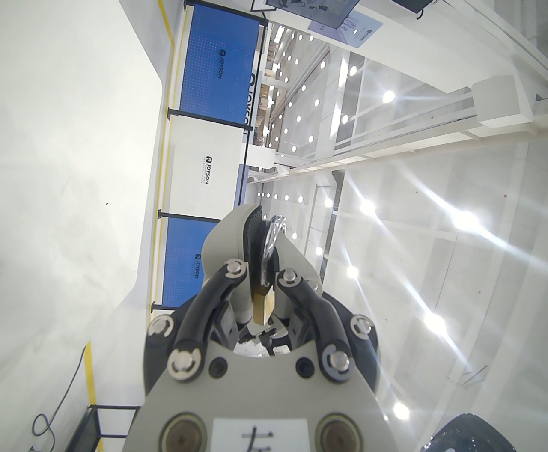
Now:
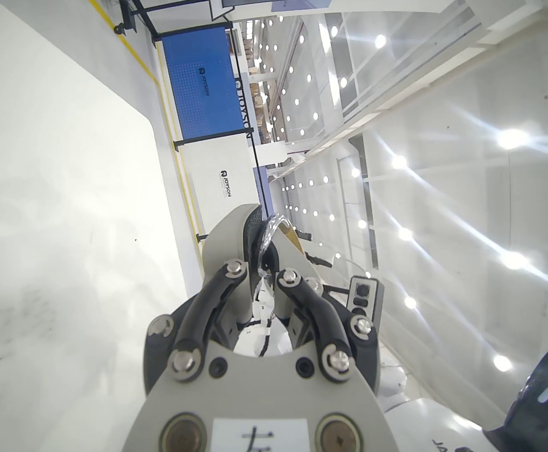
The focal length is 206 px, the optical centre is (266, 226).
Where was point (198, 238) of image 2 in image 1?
[160, 214]
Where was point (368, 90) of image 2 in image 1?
[363, 135]
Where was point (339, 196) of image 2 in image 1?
[307, 219]
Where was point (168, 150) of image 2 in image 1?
[160, 115]
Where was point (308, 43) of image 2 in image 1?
[326, 71]
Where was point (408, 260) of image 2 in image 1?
[348, 295]
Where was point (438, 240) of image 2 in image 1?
[378, 286]
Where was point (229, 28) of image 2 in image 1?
[263, 25]
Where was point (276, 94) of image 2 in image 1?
[282, 104]
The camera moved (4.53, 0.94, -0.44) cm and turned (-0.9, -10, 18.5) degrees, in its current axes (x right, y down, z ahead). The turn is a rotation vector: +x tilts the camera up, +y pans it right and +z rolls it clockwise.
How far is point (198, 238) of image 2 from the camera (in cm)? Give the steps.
In image 1: (160, 214)
Lens distortion: small
Corrected for the turn = (160, 214) rotated by (0.9, 10, -18.5) degrees = (203, 238)
Parallax in x = 203 − 198 = 5 px, too small to triangulate
Depth by eye ≈ 321.4 cm
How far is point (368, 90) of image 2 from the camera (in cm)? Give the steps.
In image 1: (363, 135)
Lens distortion: too large to triangulate
Depth by eye ≈ 716.3 cm
